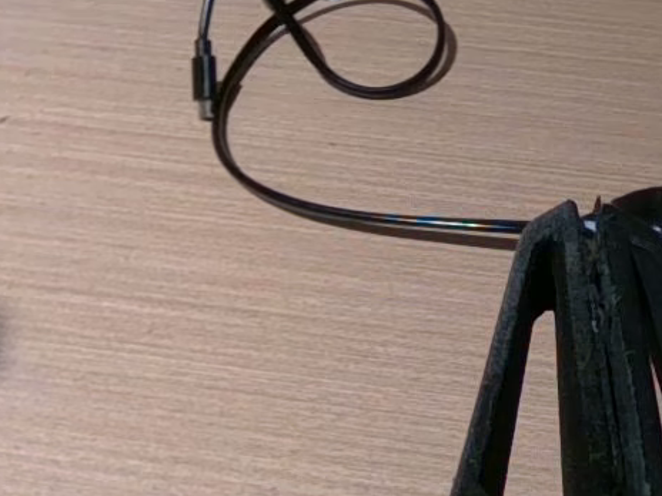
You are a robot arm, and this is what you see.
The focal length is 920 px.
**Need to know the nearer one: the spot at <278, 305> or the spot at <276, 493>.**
the spot at <276, 493>

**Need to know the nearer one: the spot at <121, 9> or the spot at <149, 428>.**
the spot at <149, 428>

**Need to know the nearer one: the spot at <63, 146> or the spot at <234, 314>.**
the spot at <234, 314>

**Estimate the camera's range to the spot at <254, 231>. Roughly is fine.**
13 inches

